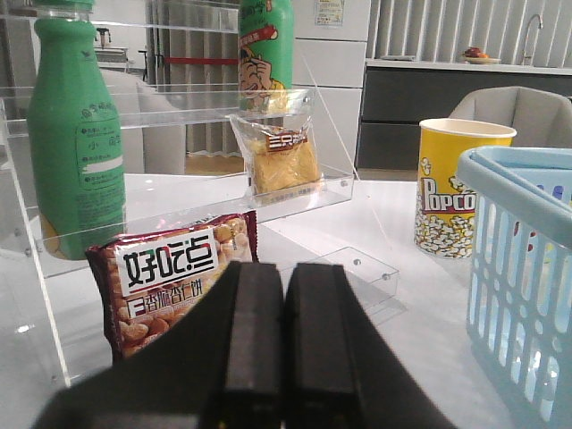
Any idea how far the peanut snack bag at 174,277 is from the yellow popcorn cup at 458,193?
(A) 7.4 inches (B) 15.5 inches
B
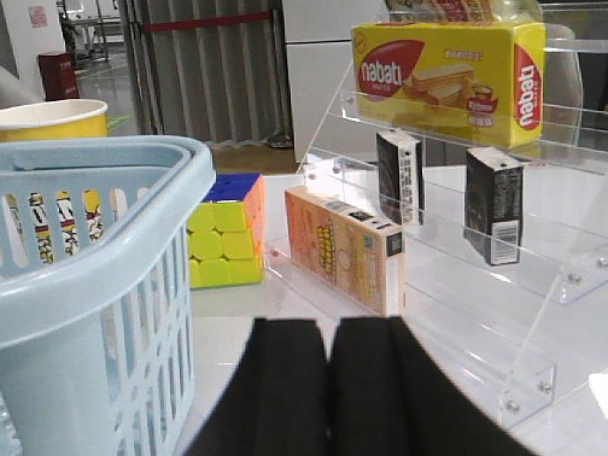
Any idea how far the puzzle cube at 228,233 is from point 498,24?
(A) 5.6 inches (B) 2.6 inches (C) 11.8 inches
C
